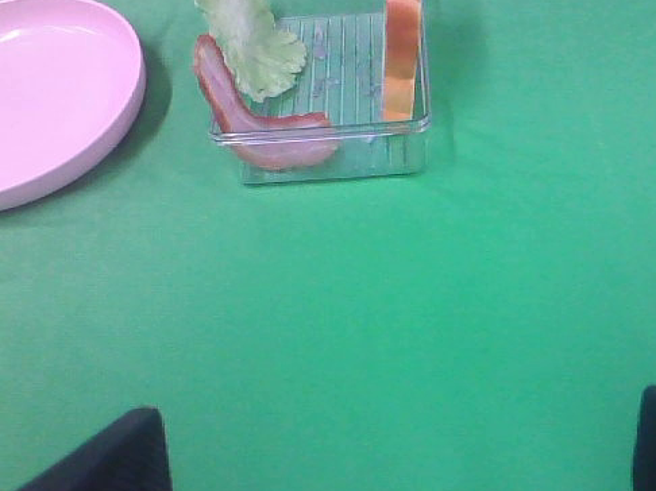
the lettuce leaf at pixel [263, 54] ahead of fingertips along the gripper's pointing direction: 408 millimetres
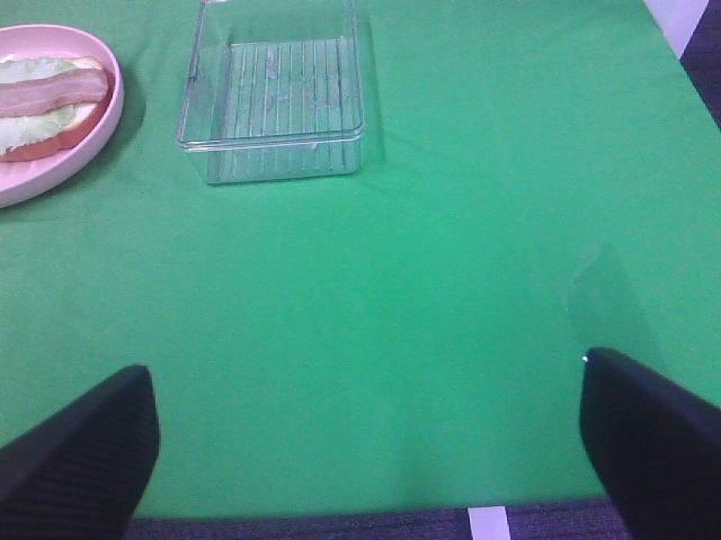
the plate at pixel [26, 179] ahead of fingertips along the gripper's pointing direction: 299 millimetres
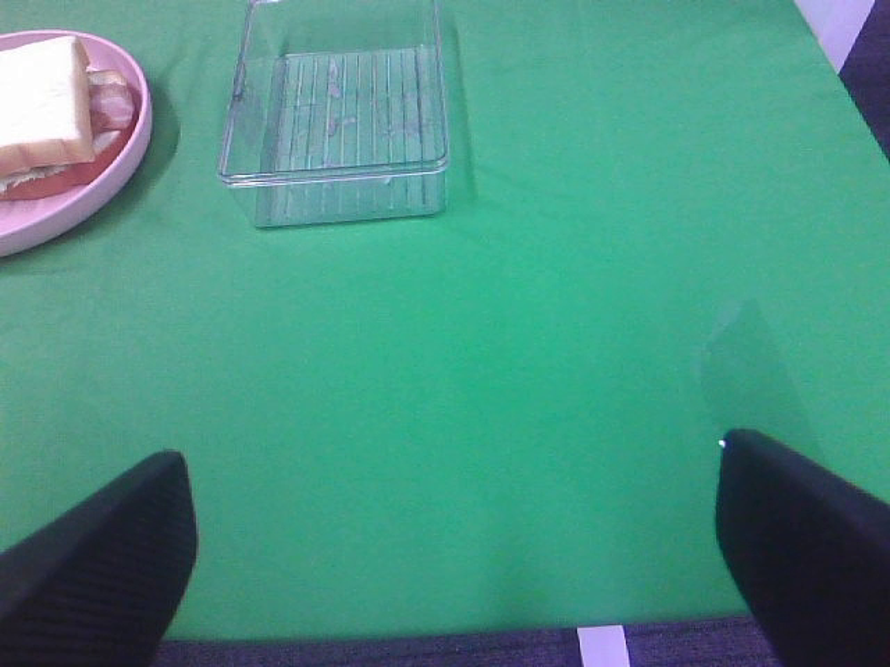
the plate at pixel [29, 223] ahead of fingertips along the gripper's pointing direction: 299 millimetres
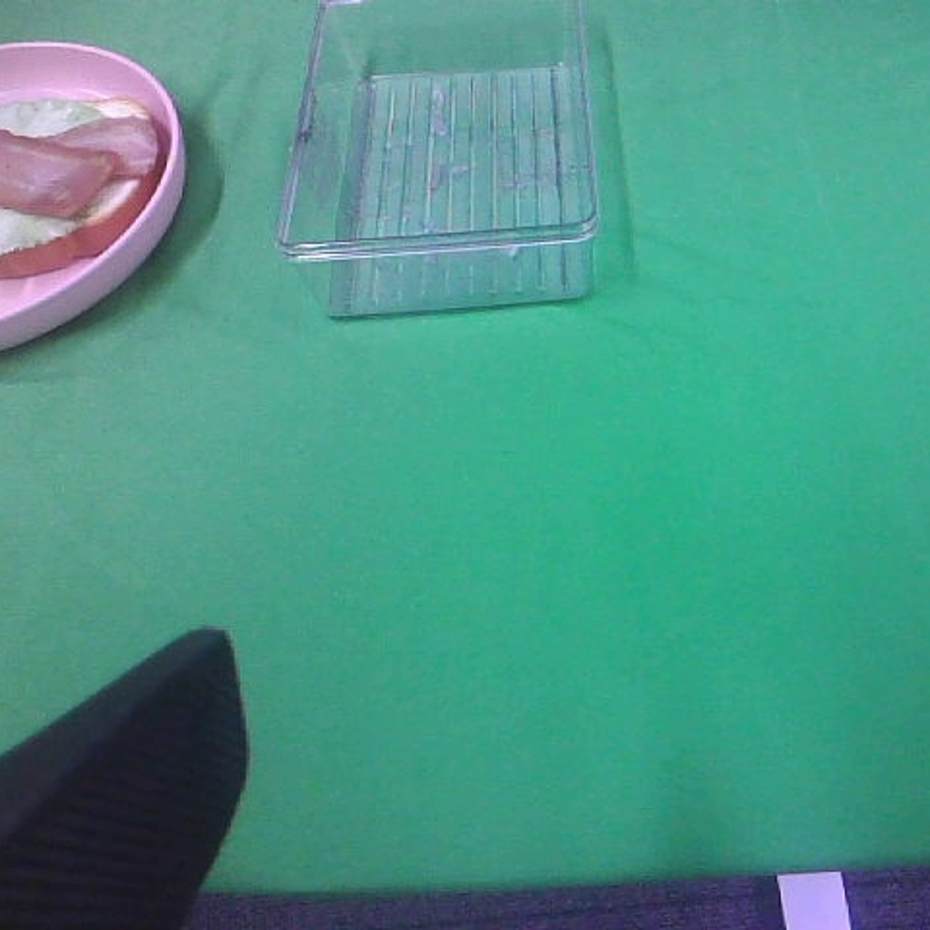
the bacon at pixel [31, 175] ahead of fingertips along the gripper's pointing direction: 368 millimetres
